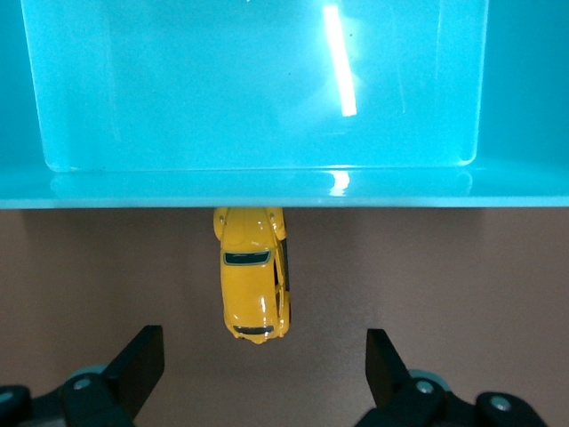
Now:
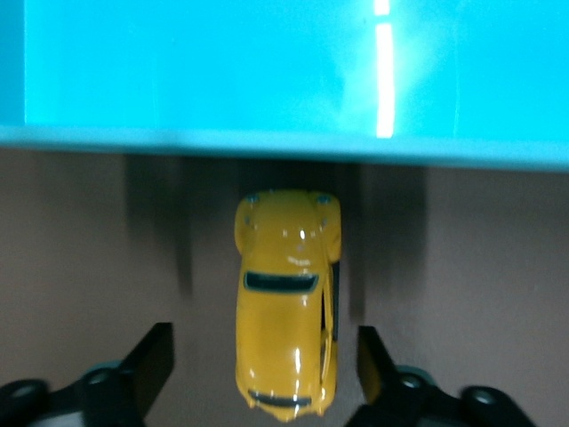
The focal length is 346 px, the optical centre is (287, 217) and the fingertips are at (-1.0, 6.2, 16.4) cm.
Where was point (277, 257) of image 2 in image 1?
[243, 241]
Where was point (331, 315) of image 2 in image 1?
[282, 274]
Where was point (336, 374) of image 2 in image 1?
[290, 312]
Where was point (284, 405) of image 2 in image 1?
[257, 333]
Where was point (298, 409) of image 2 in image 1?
[266, 334]
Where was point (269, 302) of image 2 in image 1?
[241, 270]
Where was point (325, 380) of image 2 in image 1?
[282, 315]
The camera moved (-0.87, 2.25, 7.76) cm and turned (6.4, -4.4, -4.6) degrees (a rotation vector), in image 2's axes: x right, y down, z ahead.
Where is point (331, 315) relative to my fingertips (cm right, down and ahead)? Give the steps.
Match in image 1: (282, 274)
Lens distortion: small
Without the rotation = (282, 274) rotated by (-6.4, 4.4, 4.6) degrees = (303, 315)
Shift in x = 303 − 331 = -28 px
Pixels from centre = 303 − 287 = 16 px
Depth = (focal length × move right − pixels from centre × move ahead) / shift = (346 × (-0.87) − 16 × 7.76) / (-28) = (-301.02 − 124.16) / (-28) = -425.18 / (-28) = 15.2 cm
Right of the camera = (x − centre x) × depth / focal length = (331 − 287) × 15.2 / 346 = 1.9 cm
Down from the camera = (y − centre y) × depth / focal length = (315 − 217) × 15.2 / 346 = 4.3 cm
Offset = (right, down, depth) − fingertips = (1.9, 4.3, 15.2) − (-1.0, 6.2, 16.4) = (2.9, -1.9, -1.2) cm
Between the fingers? no
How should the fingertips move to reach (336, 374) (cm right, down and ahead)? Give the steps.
Match in image 1: (290, 312)
Lens distortion: small
Without the rotation = (290, 312) rotated by (-6.4, 4.4, 4.6) degrees = (308, 356)
Shift in x = 308 − 336 = -28 px
Pixels from centre = 308 − 287 = 21 px
Depth = (focal length × move right − pixels from centre × move ahead) / shift = (346 × (-0.87) − 21 × 7.76) / (-28) = (-301.02 − 162.96) / (-28) = -463.98 / (-28) = 16.6 cm
Right of the camera = (x − centre x) × depth / focal length = (336 − 287) × 16.6 / 346 = 2.4 cm
Down from the camera = (y − centre y) × depth / focal length = (374 − 217) × 16.6 / 346 = 7.5 cm
Offset = (right, down, depth) − fingertips = (2.4, 7.5, 16.6) − (-1.0, 6.2, 16.4) = (3.4, 1.3, 0.2) cm
Between the fingers? maybe
